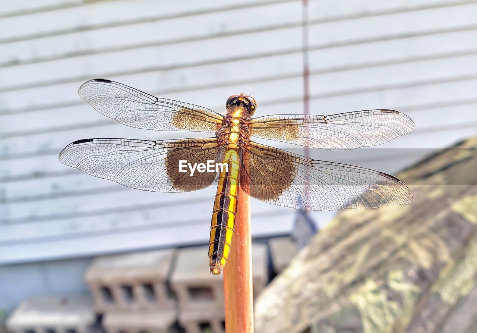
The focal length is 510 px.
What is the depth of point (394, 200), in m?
0.639
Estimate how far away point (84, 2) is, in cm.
184.2
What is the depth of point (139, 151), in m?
0.719
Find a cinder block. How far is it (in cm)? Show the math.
Location: (208, 283)
Opposite edges: (172, 288), (267, 266)
Span in pixels = sqrt((267 - 172)**2 + (288 - 266)**2) = 98 px
Physical span ~ 38.0 cm
Distance = focal length * physical span / span in pixels = 510 * 38.0 / 98 = 197.8 cm
